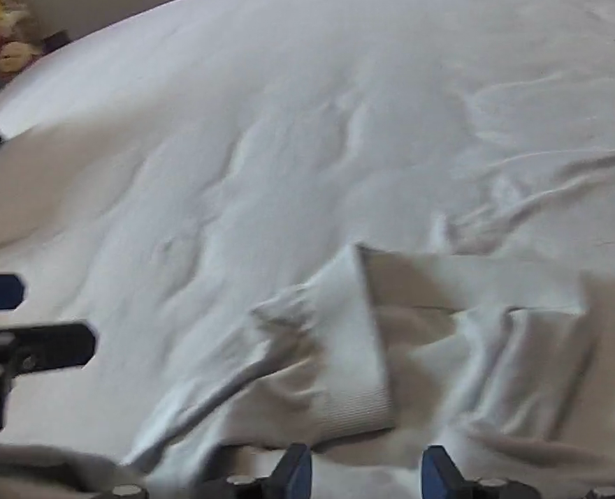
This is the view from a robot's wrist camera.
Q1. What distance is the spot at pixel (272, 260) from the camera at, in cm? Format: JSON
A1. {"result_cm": 36.8}

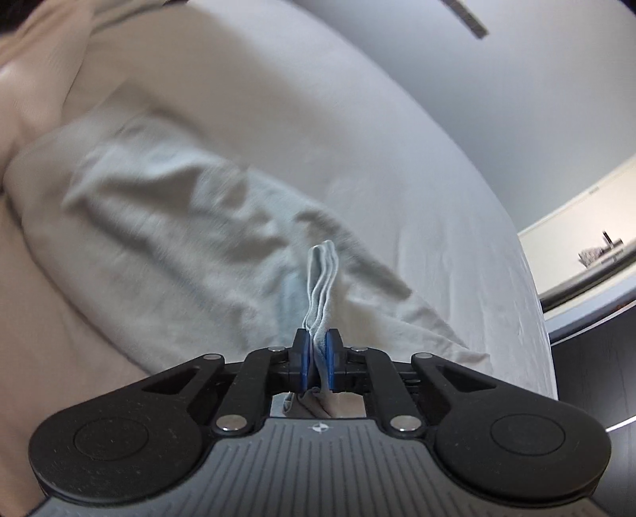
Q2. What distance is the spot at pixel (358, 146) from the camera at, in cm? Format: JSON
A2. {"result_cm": 39.0}

